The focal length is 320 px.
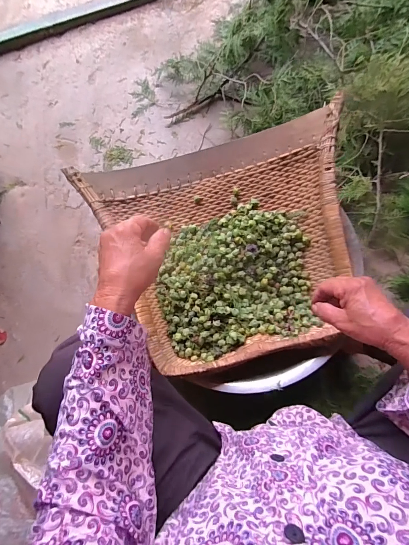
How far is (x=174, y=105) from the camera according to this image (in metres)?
0.876

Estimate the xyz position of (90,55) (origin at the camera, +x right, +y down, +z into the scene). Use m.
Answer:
(-0.329, -0.627, 0.923)

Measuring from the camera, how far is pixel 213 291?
598 millimetres

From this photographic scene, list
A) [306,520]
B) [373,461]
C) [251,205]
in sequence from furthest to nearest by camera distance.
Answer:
[251,205] → [373,461] → [306,520]

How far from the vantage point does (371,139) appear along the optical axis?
2.383 feet

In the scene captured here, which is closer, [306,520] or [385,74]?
[306,520]

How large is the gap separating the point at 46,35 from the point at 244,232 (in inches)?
34.75

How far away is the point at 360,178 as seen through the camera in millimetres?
718

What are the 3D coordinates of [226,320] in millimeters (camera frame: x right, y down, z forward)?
(42, 90, 598)

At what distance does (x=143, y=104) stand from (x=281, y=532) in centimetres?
95.0

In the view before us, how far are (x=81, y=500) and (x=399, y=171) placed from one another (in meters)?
0.866

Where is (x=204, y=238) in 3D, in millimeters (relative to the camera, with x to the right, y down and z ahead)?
(0, -69, 647)

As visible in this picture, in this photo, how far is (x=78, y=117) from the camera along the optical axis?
2.937 feet

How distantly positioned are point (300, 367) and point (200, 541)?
38.0 cm

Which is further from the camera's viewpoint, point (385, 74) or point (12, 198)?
point (12, 198)

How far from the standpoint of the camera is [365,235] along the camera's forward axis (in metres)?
0.744

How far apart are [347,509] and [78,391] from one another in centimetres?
24.9

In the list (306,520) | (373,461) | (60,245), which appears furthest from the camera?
(60,245)

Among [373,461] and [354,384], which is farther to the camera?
[354,384]

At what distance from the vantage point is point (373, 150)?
73.8 cm

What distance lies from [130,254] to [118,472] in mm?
210

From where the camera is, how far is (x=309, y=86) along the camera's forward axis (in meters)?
0.826

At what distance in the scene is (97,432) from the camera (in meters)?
0.294
